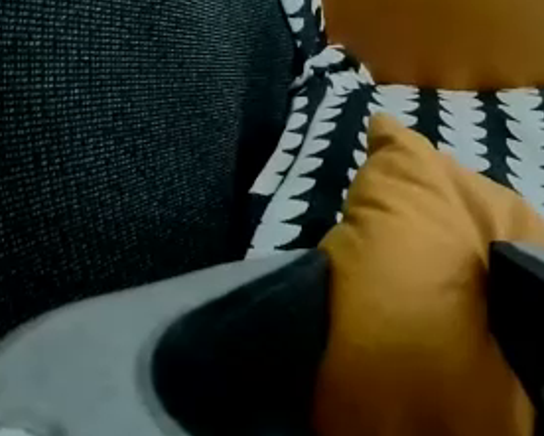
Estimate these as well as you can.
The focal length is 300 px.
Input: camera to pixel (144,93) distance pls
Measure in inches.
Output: It's roughly 5.2 in from the lens.
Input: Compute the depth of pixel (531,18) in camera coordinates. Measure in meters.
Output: That's 0.134 m.
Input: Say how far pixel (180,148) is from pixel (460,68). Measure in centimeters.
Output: Roughly 23.8 cm.
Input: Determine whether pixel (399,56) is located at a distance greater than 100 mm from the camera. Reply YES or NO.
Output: YES
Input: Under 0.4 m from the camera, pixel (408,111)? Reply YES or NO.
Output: YES
